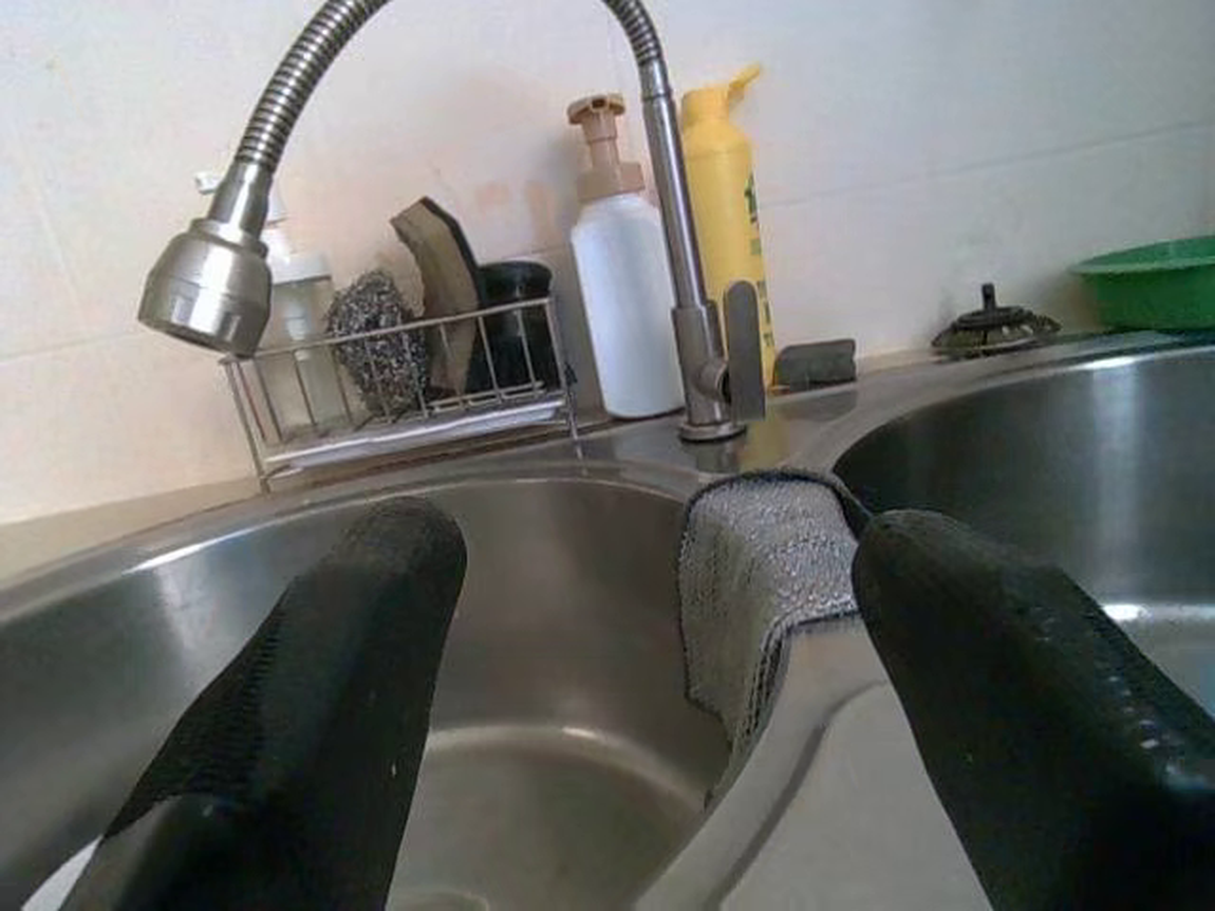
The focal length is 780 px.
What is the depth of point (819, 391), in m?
0.488
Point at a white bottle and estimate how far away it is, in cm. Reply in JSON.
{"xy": [617, 238], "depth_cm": 45.9}
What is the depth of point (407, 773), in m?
0.082
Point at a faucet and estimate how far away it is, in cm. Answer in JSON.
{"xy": [209, 283], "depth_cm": 26.5}
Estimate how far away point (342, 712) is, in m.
0.064
